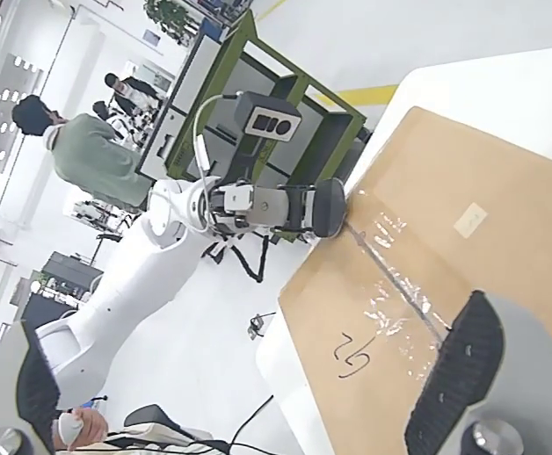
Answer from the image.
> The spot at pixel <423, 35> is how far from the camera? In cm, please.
Approximately 227.1 centimeters.
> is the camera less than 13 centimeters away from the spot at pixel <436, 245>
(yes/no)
No.
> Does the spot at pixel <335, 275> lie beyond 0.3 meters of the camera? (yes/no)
Yes.
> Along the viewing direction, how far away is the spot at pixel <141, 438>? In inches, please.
Approximately 38.0 inches.
